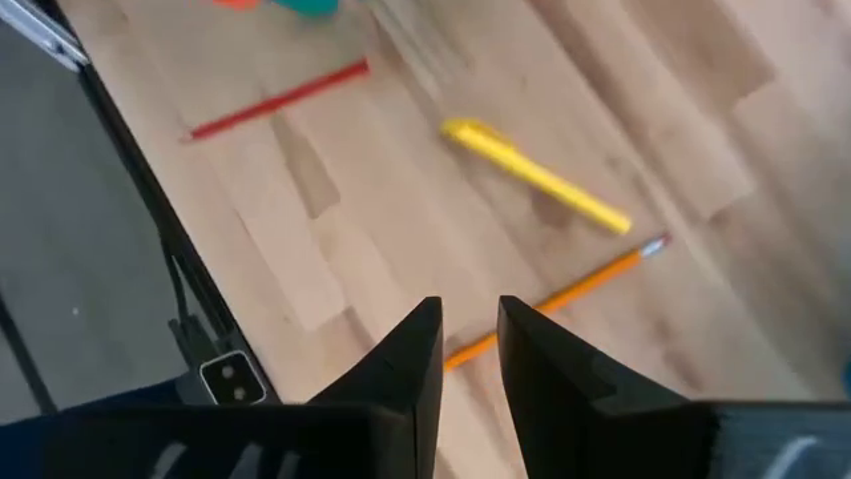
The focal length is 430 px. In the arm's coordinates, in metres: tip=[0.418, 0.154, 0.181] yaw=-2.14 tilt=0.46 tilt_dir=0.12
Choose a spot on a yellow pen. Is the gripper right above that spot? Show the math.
Yellow pen: pixel (533, 173)
Spot straight below the gripper: (534, 266)
Error right in the image ≈ 0.000 m
Error up in the image ≈ 0.061 m
Image right, in the arm's axes = (cos(yaw), sin(yaw)) = (cos(-2.14), sin(-2.14)) = (-0.539, -0.842)
Image up, in the arm's axes = (-sin(yaw), cos(yaw)) = (0.842, -0.539)
Move = error right × image right + error up × image up = 0.000 × (-0.539, -0.842) + 0.061 × (0.842, -0.539) = (0.051, -0.033) m
Target = tip + move = (0.418, 0.154) + (0.051, -0.033) = (0.469, 0.121) m
Distance to move = √(0.051² + (-0.033)²) = 0.061 m
Lined up (within 0.02 m)? 0.061 ≥ 0.02, so no
